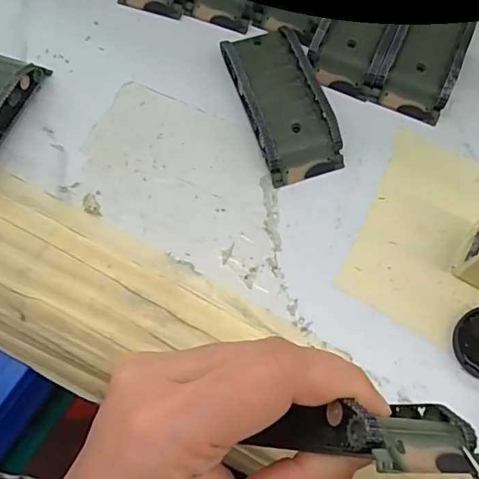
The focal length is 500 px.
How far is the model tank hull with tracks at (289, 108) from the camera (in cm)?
29.0
